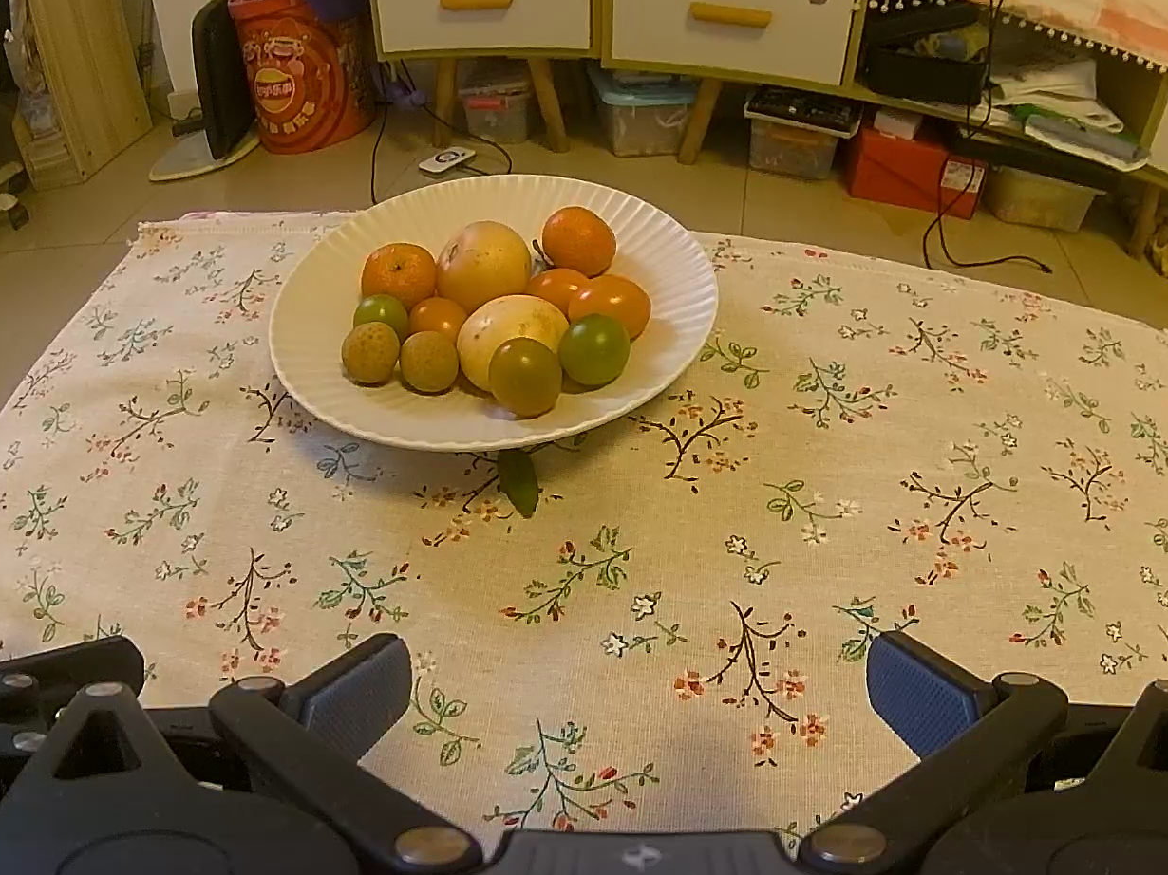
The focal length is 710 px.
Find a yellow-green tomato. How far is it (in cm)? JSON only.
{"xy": [526, 372], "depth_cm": 26.2}
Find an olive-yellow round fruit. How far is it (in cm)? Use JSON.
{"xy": [515, 316], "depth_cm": 28.5}
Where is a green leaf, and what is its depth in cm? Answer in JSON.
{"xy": [515, 470], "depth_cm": 29.3}
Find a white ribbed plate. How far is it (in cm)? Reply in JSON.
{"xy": [663, 260], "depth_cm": 33.8}
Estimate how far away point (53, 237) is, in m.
1.049
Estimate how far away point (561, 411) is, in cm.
27.5
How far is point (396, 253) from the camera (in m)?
0.310
